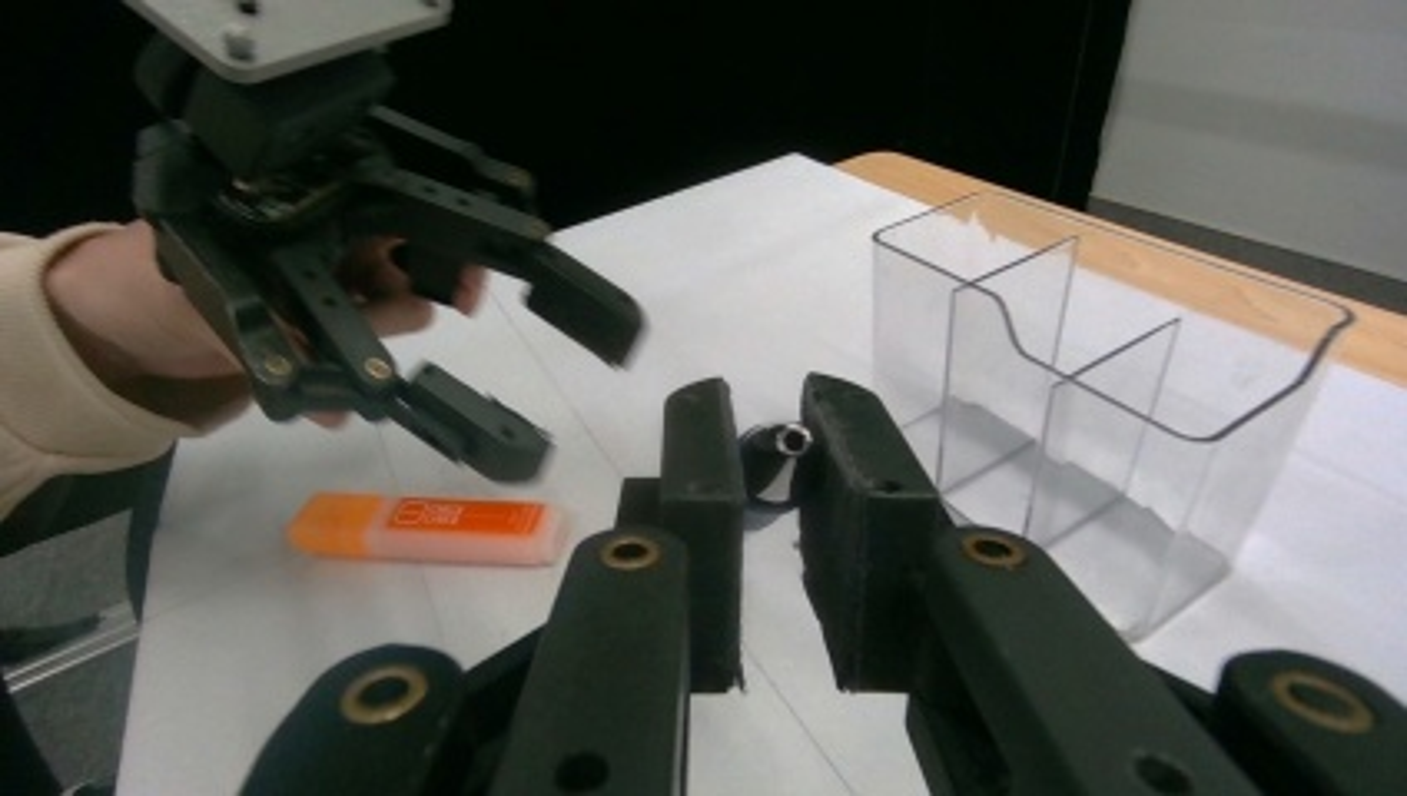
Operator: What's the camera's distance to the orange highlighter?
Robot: 11.7 inches
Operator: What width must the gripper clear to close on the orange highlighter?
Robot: 1.0 inches
